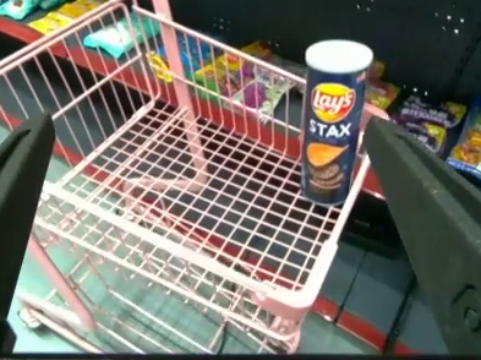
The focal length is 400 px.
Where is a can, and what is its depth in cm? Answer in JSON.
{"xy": [338, 59], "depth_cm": 42.2}
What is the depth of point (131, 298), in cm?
105.1
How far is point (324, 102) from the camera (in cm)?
43.2
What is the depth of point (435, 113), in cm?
79.5
